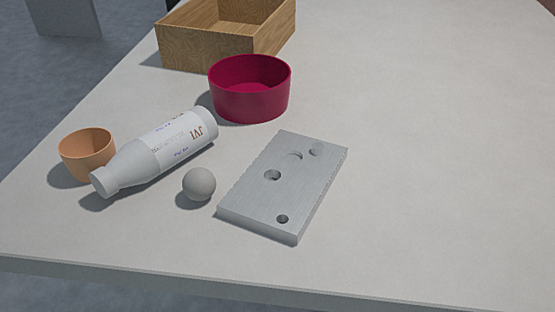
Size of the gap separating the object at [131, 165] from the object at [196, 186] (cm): 3.0 cm
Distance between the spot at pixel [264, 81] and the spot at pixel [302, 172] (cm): 21.1 cm
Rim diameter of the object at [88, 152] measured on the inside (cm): 5.2 cm
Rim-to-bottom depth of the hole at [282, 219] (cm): 1.1 cm
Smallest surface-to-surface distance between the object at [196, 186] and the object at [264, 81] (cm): 11.5 cm
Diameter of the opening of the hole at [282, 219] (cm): 1.2 cm
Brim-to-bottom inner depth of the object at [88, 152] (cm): 3.6 cm
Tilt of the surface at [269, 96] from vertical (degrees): 3°
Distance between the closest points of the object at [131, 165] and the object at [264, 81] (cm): 3.9 cm
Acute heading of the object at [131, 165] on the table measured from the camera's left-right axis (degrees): 50°
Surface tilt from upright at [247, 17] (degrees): 0°
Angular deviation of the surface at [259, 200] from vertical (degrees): 90°
